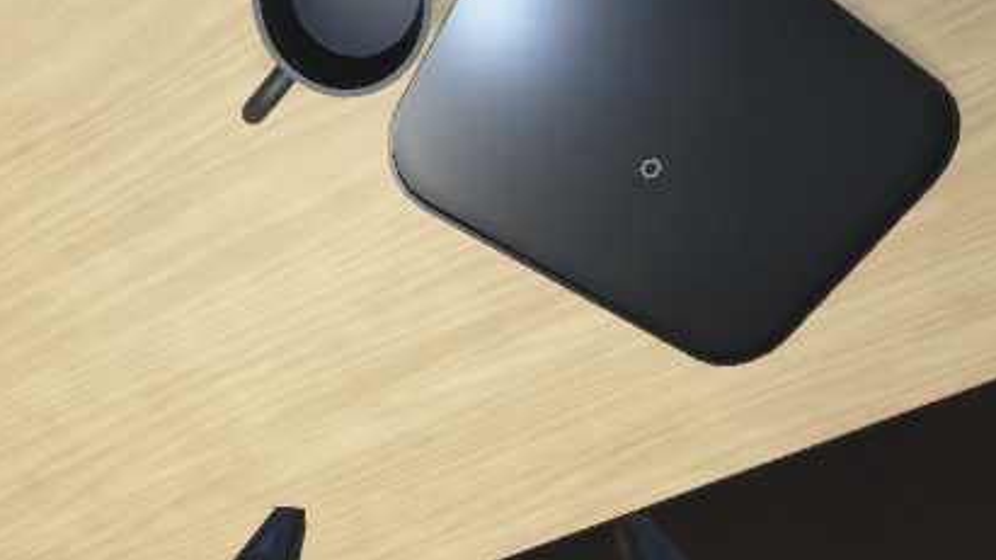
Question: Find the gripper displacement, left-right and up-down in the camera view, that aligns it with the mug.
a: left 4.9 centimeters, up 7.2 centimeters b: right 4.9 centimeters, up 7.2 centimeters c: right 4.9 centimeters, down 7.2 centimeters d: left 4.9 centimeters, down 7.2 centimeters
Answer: a

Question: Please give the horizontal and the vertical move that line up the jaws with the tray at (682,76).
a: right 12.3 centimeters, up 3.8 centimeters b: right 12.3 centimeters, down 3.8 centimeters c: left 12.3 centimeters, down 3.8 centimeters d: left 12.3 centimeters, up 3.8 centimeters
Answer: a

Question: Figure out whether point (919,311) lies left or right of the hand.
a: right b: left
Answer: a

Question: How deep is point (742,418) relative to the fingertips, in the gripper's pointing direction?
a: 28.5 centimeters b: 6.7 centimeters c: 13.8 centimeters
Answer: a

